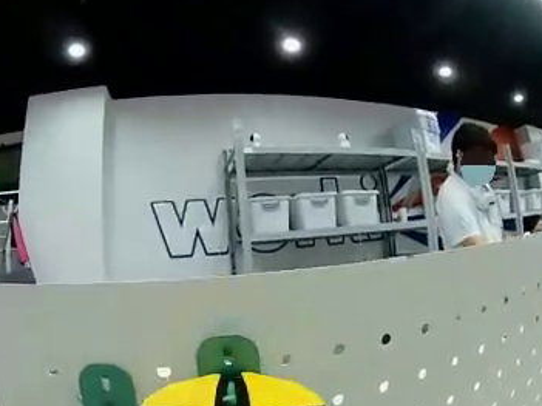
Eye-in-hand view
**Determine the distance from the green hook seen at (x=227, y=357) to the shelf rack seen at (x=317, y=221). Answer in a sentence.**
The distance of the green hook seen at (x=227, y=357) from the shelf rack seen at (x=317, y=221) is about 2.09 metres.

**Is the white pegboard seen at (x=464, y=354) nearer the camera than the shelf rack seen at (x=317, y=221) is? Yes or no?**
Yes.

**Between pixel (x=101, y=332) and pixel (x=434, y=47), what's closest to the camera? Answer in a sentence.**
Of pixel (x=101, y=332) and pixel (x=434, y=47), nearest the camera position is pixel (x=101, y=332).

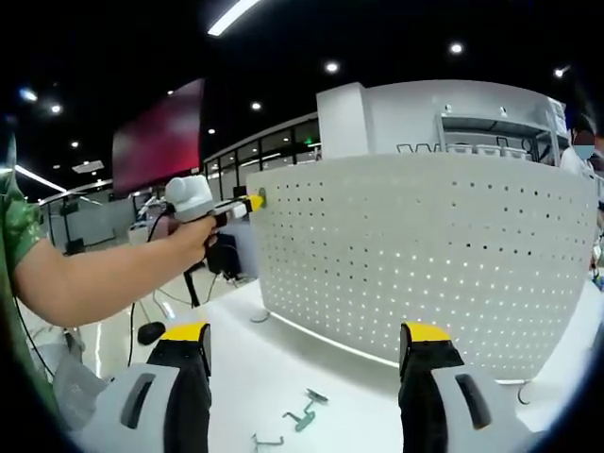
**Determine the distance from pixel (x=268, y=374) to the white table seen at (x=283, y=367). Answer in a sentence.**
The distance of pixel (x=268, y=374) from the white table seen at (x=283, y=367) is about 0.03 metres.

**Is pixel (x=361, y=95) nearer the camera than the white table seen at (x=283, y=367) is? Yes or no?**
No.

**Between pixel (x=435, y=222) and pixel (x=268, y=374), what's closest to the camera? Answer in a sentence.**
Of pixel (x=435, y=222) and pixel (x=268, y=374), nearest the camera position is pixel (x=435, y=222).

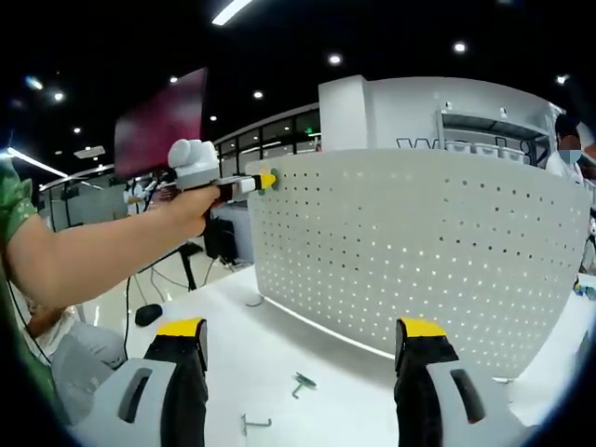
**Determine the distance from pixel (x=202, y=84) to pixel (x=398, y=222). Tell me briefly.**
The distance of pixel (x=202, y=84) from pixel (x=398, y=222) is about 0.70 metres.

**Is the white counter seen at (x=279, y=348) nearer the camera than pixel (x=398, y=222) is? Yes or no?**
No.

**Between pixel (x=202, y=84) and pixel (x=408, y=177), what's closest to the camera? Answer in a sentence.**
Of pixel (x=202, y=84) and pixel (x=408, y=177), nearest the camera position is pixel (x=408, y=177).

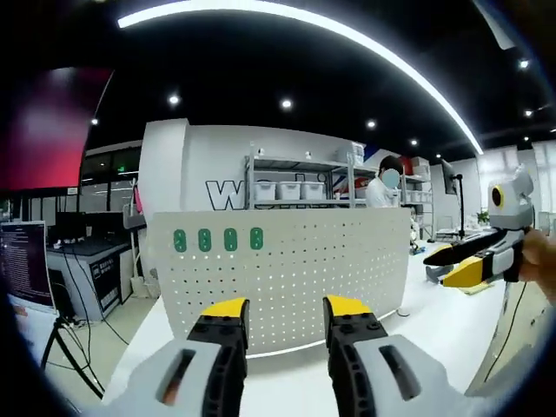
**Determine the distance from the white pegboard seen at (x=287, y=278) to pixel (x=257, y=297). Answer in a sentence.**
The distance of the white pegboard seen at (x=287, y=278) from pixel (x=257, y=297) is about 0.08 metres.

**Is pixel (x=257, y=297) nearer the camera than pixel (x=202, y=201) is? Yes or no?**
Yes.

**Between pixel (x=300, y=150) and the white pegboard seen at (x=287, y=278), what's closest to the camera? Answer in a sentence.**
Of pixel (x=300, y=150) and the white pegboard seen at (x=287, y=278), nearest the camera position is the white pegboard seen at (x=287, y=278).

